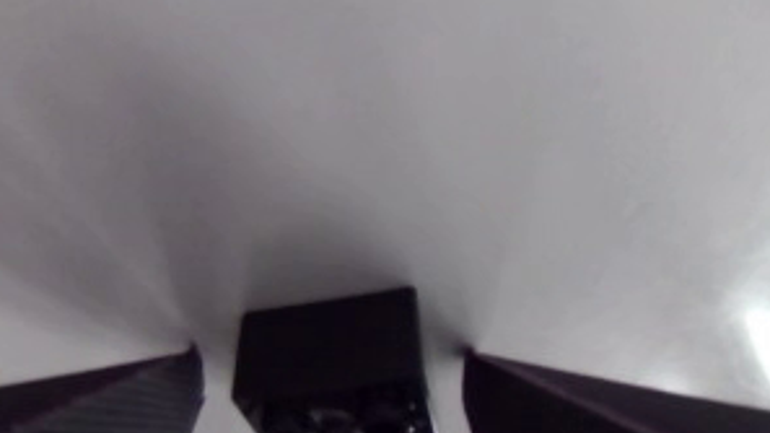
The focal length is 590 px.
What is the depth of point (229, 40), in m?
0.07
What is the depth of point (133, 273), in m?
0.10
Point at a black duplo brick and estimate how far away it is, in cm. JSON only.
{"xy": [335, 382], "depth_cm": 9.0}
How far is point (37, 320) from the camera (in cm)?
11.2
